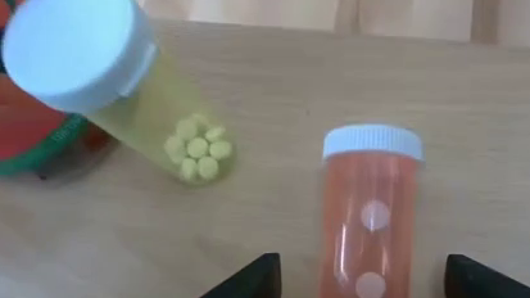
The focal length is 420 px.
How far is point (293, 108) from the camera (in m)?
0.132
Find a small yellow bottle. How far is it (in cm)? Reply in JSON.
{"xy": [85, 59], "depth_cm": 7.2}
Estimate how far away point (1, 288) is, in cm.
12.9
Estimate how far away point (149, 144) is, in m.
0.103
